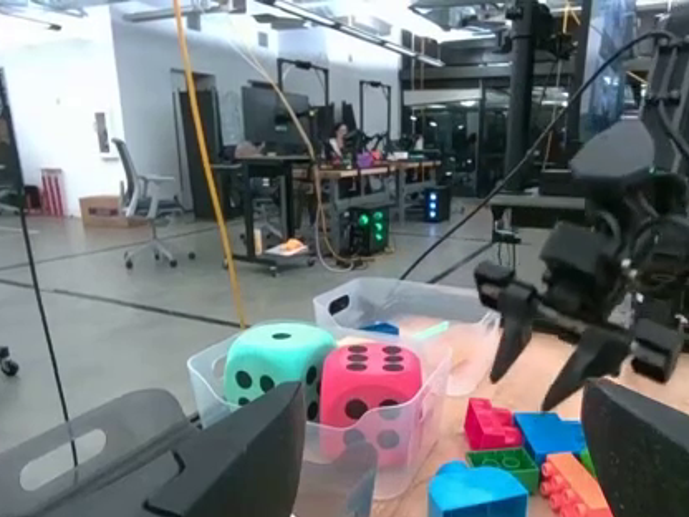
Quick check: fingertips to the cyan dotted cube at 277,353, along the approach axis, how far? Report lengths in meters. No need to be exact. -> roughly 0.30 m
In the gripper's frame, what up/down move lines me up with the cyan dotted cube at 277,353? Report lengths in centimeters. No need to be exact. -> down by 13 cm
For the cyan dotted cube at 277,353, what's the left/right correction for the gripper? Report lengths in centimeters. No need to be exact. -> left by 10 cm
